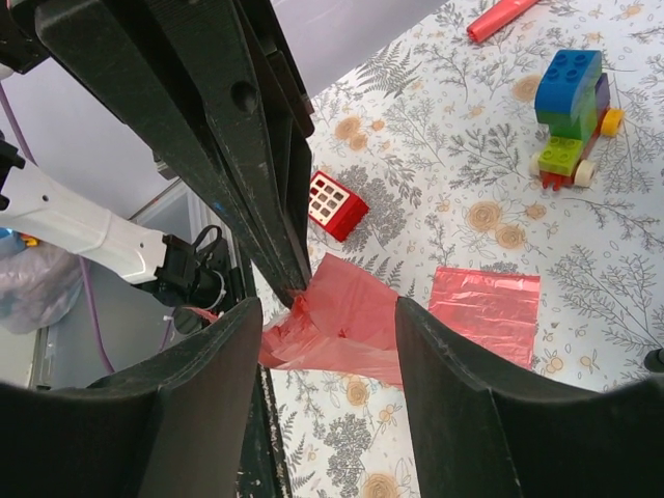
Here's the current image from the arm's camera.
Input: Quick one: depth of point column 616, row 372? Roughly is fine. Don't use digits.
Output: thirty-six centimetres
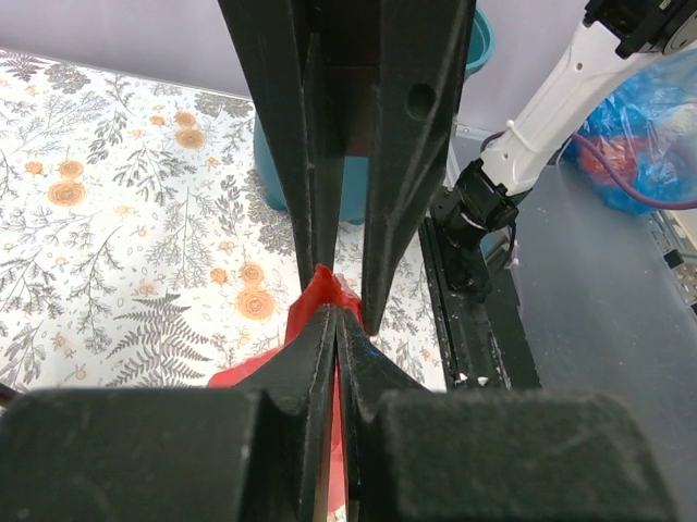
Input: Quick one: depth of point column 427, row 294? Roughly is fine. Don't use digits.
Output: fifty-nine centimetres
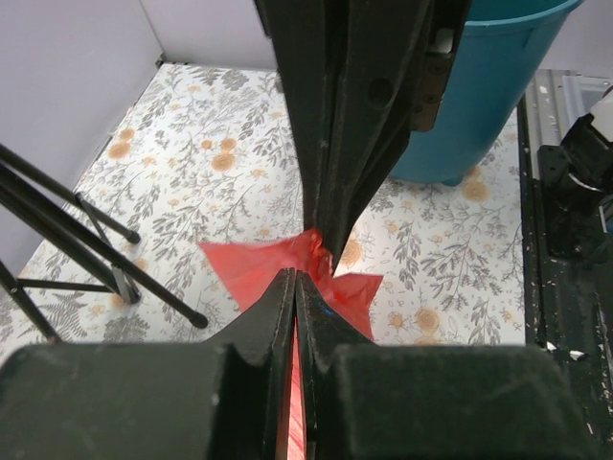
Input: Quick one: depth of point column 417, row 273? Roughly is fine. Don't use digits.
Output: fifty centimetres
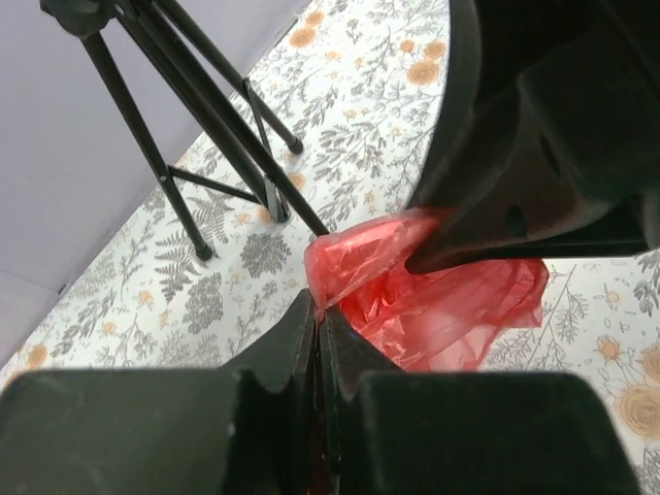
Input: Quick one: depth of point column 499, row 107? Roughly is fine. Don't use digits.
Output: ten centimetres
